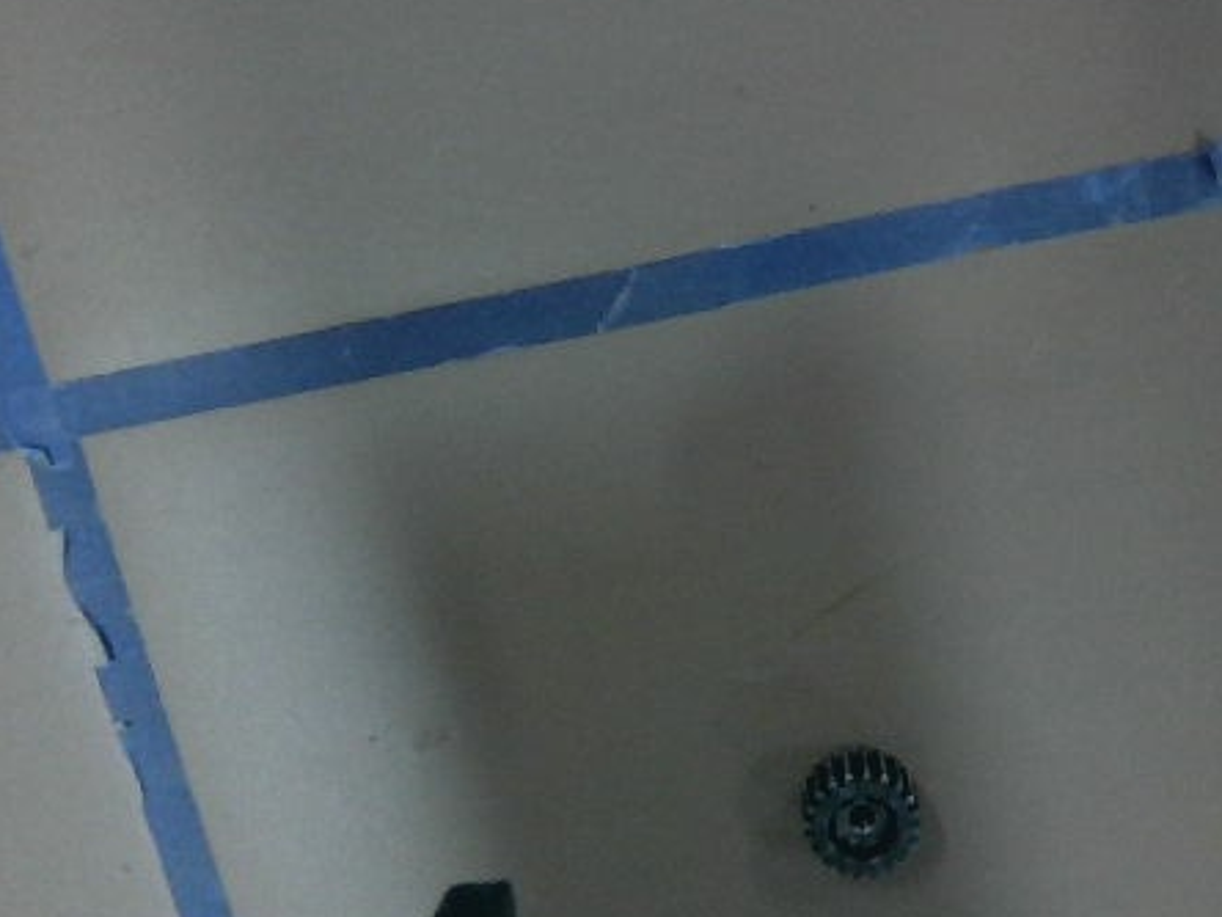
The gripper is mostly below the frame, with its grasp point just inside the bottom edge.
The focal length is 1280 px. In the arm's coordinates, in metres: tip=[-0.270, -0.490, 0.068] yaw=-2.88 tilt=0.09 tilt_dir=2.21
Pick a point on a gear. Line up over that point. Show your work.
Gear: at (862, 810)
Where the gripper would land: (849, 673)
Offset right in the picture ≈ 0.002 m
Offset up in the picture ≈ -0.026 m
Picture right, in the arm's axes = (cos(yaw), sin(yaw)) = (cos(-2.88), sin(-2.88)) = (-0.966, -0.259)
Picture up, in the arm's axes = (-sin(yaw), cos(yaw)) = (0.259, -0.966)
Move = offset right · picture right + offset up · picture up = 0.002 · (-0.966, -0.259) + (-0.026) · (0.259, -0.966) = (-0.009, 0.025) m
Goal = tip + move = (-0.270, -0.490) + (-0.009, 0.025) = (-0.279, -0.465) m
Length of the move = √((-0.009)² + 0.025²) = 0.027 m
Lined up before the move (within 0.02 m)? 0.027 ≥ 0.02, so no
